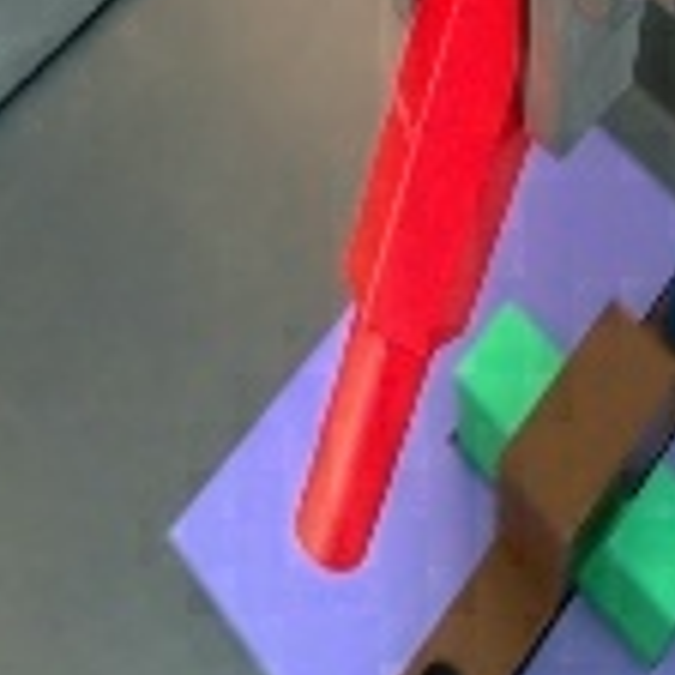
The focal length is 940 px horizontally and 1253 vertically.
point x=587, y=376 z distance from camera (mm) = 305
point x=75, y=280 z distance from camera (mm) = 501
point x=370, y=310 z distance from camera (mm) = 168
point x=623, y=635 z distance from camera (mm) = 352
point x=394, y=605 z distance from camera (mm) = 372
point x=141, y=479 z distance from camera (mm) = 462
